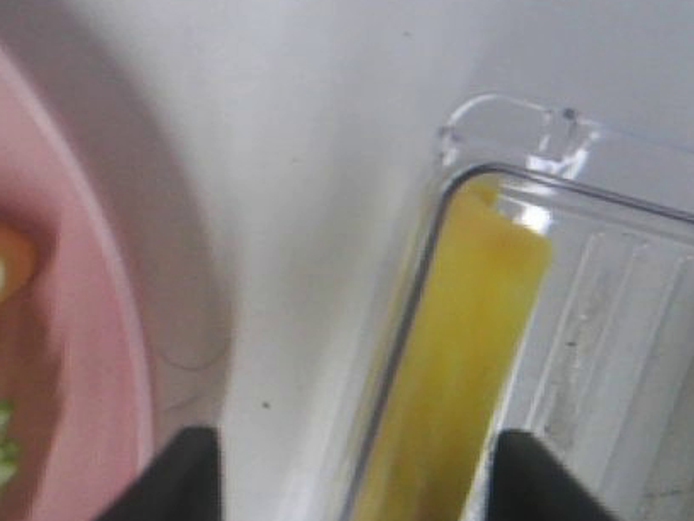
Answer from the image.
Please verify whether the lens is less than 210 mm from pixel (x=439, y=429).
yep
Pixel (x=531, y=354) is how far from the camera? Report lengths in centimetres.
About 19.6 cm.
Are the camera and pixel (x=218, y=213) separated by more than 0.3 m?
nope
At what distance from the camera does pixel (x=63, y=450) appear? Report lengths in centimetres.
Around 17.8 cm.
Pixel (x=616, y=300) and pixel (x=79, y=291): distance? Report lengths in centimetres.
Roughly 11.8 cm.
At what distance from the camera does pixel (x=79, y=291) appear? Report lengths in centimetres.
Around 17.1 cm.
